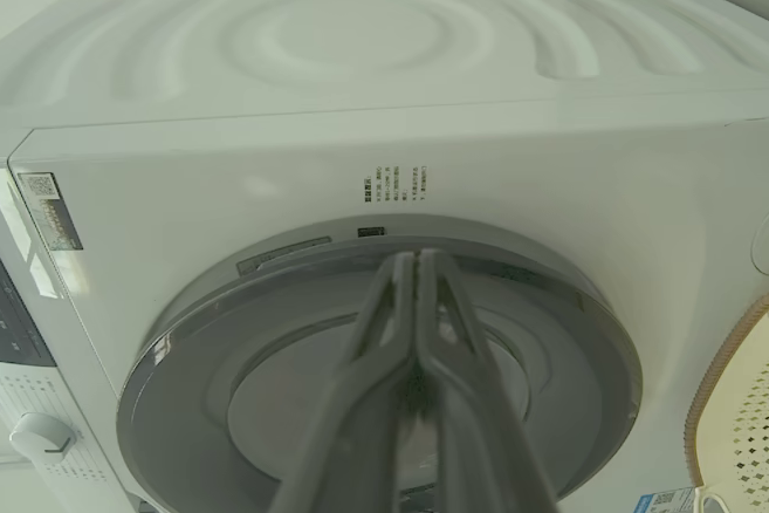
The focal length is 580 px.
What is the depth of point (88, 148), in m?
0.33
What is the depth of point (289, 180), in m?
0.34
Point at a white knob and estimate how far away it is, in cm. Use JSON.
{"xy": [42, 435], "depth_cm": 41.5}
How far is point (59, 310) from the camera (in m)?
0.37
